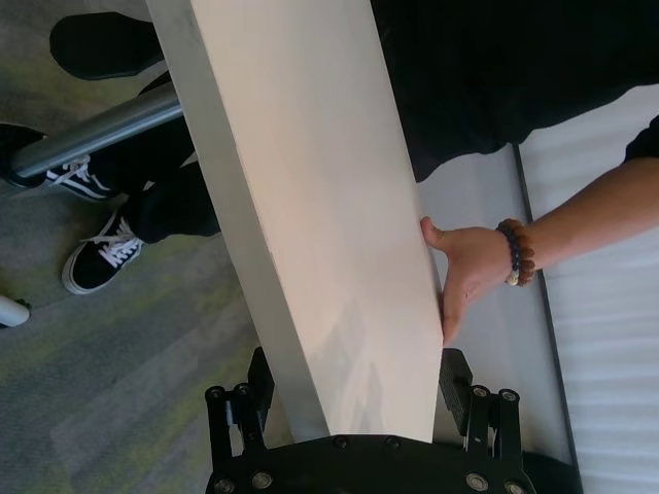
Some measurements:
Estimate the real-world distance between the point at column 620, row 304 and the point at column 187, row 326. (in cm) ~131.6 cm.
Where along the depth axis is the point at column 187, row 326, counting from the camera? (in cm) ~120.4 cm.
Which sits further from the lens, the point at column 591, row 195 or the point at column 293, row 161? The point at column 591, row 195.
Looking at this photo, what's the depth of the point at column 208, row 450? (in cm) ~117.9 cm.
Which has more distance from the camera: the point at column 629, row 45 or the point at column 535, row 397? The point at column 535, row 397.
